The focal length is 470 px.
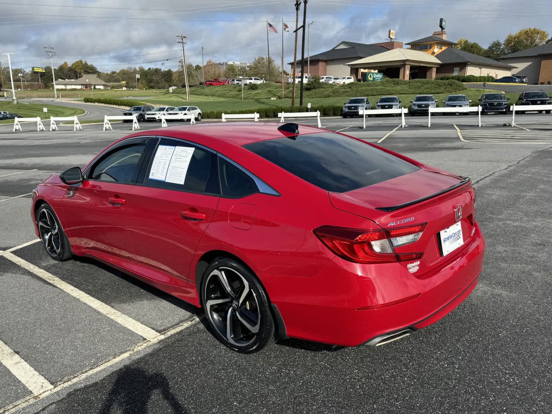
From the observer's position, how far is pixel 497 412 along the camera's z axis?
2679 mm

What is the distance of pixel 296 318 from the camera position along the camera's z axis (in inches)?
115

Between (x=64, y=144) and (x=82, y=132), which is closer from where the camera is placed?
(x=64, y=144)

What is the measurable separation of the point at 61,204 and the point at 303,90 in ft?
222

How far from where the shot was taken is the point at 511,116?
3137 centimetres

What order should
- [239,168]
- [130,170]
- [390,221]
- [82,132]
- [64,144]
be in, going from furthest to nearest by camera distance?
[82,132] → [64,144] → [130,170] → [239,168] → [390,221]

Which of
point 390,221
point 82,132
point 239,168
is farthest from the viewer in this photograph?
point 82,132

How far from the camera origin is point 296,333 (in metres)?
2.98

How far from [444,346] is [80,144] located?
20.3 m

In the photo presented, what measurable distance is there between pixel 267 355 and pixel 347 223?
50.1 inches

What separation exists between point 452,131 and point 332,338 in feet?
64.8

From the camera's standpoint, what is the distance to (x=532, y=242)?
558 cm

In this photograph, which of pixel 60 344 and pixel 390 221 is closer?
pixel 390 221

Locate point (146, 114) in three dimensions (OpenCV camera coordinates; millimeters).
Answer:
(-11638, -8293, 41884)

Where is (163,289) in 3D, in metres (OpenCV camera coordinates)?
(-0.95, 0.70, 3.90)

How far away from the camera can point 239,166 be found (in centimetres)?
332

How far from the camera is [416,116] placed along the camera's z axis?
35.7 meters

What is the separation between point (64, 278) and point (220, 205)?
2.62m

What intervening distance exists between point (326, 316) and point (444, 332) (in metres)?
1.29

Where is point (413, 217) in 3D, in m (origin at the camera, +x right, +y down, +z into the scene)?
(0.82, 0.06, 2.80)

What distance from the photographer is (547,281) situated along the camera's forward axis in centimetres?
449

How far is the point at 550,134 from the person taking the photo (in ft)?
59.1

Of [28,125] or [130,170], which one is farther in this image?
[28,125]
